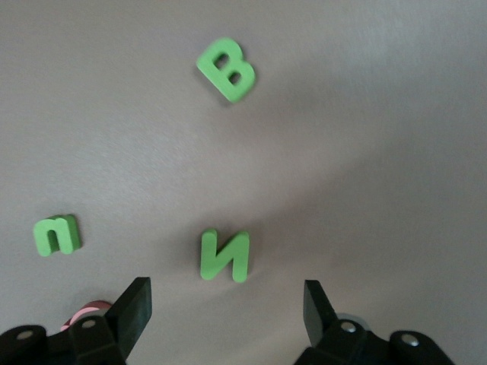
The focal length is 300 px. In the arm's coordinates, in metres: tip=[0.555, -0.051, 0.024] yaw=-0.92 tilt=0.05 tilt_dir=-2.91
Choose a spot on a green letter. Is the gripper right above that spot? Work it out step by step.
Green letter: pixel (236, 251)
Where the gripper would land: (231, 274)
Gap right in the image ~ 0.004 m
Gap up in the image ~ 0.018 m
Image right, in the arm's axes = (cos(yaw), sin(yaw)) = (cos(-0.92), sin(-0.92)) = (0.606, -0.796)
Image up, in the arm's axes = (-sin(yaw), cos(yaw)) = (0.796, 0.606)
Move = gap right * image right + gap up * image up = 0.004 * (0.606, -0.796) + 0.018 * (0.796, 0.606) = (0.017, 0.008) m
Goal = tip + move = (0.555, -0.051) + (0.017, 0.008) = (0.572, -0.043) m
Distance to move = sqrt(0.017**2 + 0.008**2) = 0.019 m
Lined up (within 0.02 m)? 0.019 < 0.02, so yes
